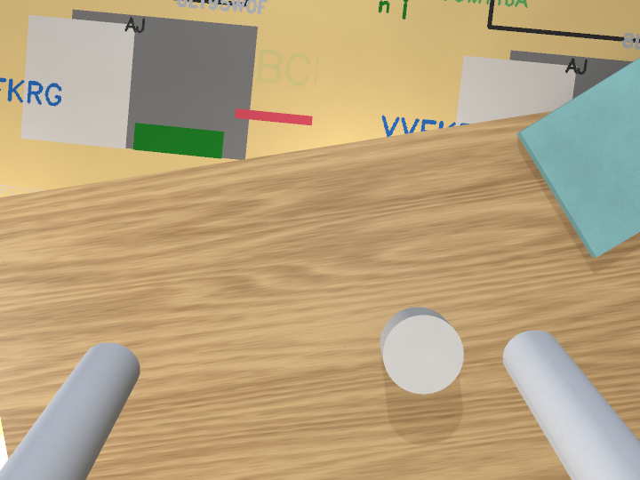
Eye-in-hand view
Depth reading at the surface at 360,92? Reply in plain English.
12.0 inches.

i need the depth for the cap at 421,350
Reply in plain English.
Roughly 11.4 inches.

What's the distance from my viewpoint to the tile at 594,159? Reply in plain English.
11.6 inches from the camera.

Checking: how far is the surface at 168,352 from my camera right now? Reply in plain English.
I'd say 12.6 inches.

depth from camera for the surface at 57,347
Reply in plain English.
About 12.7 inches.

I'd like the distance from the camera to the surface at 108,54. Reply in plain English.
Approximately 12.2 inches.

